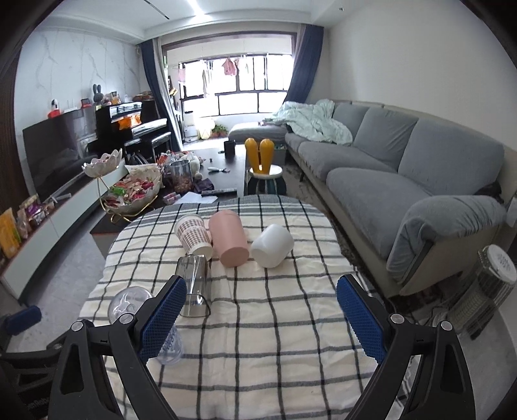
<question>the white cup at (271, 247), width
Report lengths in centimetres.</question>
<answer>approx. 8.4 cm</answer>
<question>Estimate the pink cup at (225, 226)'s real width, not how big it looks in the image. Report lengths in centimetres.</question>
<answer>approx. 6.6 cm</answer>
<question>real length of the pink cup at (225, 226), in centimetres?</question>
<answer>approx. 12.1 cm</answer>
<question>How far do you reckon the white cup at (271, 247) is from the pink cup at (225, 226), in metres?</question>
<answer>approx. 0.105 m</answer>
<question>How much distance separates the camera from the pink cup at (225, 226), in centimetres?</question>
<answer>approx. 39.3 cm</answer>
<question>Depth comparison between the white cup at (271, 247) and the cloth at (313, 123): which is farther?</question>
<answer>the cloth</answer>
